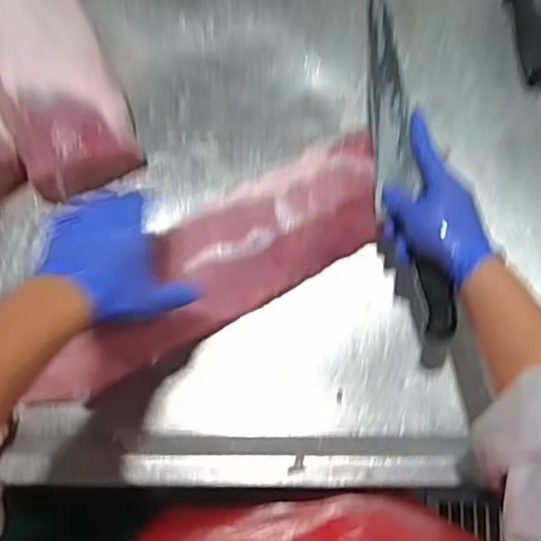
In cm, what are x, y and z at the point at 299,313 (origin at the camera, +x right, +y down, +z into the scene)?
(3.6, 5.1, 64.6)

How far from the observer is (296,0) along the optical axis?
73.0 centimetres

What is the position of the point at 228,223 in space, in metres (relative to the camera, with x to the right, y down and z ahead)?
(-0.039, -0.044, 0.603)

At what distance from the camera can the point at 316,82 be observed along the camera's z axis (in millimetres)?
701

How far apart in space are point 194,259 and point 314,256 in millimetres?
122

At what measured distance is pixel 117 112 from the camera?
663 millimetres

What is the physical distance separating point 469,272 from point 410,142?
0.15 m

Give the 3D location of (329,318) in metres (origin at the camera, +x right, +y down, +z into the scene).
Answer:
(0.068, 0.056, 0.640)

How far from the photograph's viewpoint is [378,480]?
0.55 meters

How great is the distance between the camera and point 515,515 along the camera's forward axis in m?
0.38

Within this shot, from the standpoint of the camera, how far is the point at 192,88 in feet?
2.33

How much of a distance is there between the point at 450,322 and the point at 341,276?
16.4cm

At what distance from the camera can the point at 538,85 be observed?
66.8 cm

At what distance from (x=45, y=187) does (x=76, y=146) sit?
54mm

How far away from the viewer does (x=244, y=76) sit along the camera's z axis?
70.8 cm

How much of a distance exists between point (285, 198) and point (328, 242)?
6.2 centimetres

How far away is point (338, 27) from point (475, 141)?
0.691 ft

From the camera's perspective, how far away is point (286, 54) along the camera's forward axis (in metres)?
0.71

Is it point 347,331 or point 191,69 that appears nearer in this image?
point 347,331
